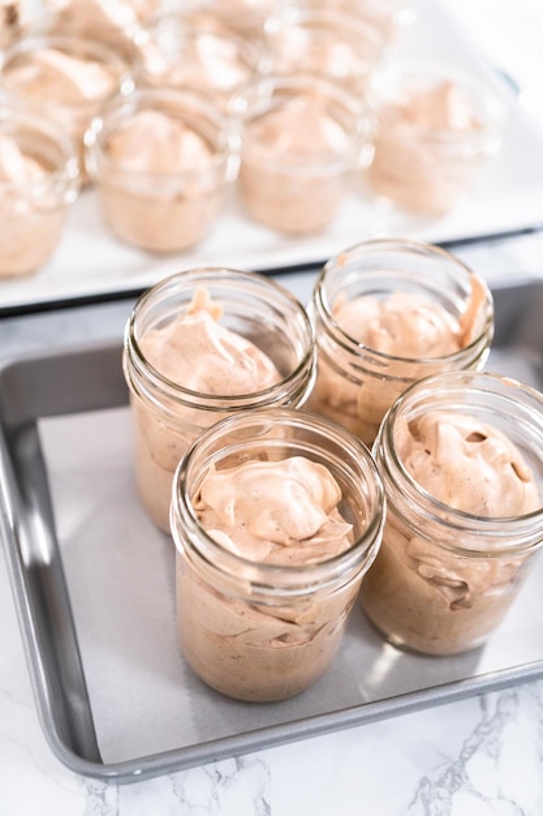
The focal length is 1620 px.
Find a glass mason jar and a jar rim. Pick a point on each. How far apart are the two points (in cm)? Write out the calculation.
Glass mason jar: pixel (257, 591), depth ≈ 55.2 cm
Jar rim: pixel (283, 571), depth ≈ 54.5 cm
Difference across the image ≈ 1.2 cm
Depth difference = 55.2 - 54.5 = 0.7 cm
Straight-line distance = √(difference across the image² + depth difference²) = √(1.2² + 0.7²) = 1.4 cm
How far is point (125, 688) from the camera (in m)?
0.623
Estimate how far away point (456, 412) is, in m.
0.641
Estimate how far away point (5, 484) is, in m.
0.658
